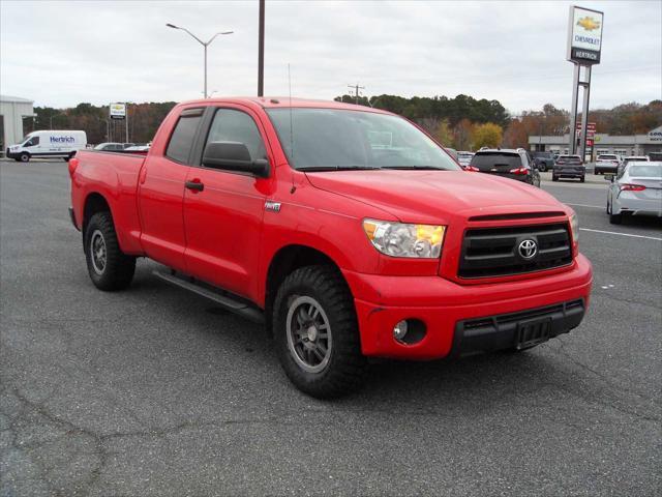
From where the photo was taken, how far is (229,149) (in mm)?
4227

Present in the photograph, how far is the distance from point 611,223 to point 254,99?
36.6 feet

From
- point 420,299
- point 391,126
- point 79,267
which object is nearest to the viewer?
point 420,299

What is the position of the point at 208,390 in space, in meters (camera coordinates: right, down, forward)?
(-0.77, 0.89, 4.00)

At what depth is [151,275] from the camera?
24.1 ft

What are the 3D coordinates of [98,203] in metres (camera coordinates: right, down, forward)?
(-2.41, -0.47, 6.63)

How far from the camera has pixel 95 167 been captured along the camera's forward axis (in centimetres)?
647

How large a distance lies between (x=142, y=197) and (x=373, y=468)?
3492mm

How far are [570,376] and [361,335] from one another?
68.7 inches

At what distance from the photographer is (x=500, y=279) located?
359 centimetres

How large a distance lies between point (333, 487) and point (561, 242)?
206 cm

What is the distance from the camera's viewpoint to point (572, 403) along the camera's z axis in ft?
12.8

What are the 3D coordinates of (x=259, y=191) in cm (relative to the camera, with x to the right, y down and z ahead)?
(-48, -38, 425)

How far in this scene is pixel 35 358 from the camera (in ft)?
14.9

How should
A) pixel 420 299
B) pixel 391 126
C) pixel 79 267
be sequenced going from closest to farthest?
1. pixel 420 299
2. pixel 391 126
3. pixel 79 267

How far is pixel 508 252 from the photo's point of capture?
3.62 meters

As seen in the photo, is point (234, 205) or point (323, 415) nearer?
point (323, 415)

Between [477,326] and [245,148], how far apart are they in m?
1.88

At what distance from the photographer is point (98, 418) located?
3.56 metres

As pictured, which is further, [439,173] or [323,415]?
[439,173]

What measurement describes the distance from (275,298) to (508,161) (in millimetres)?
14876

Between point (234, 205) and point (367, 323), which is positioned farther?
point (234, 205)

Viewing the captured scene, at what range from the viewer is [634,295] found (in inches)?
267
